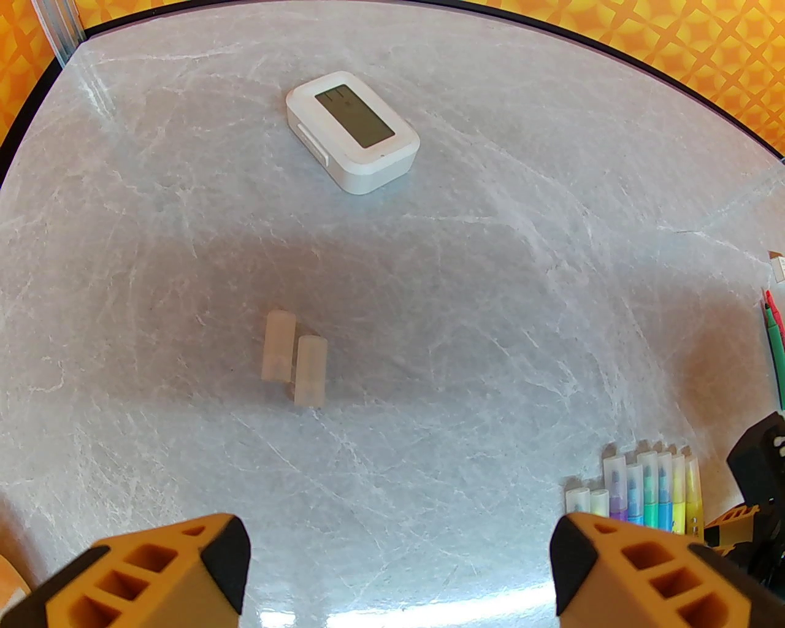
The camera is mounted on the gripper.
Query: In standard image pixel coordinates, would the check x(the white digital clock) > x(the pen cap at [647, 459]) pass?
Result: No
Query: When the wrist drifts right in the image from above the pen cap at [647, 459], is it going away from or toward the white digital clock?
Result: Away from
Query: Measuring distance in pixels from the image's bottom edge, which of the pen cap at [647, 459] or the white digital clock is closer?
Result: The pen cap
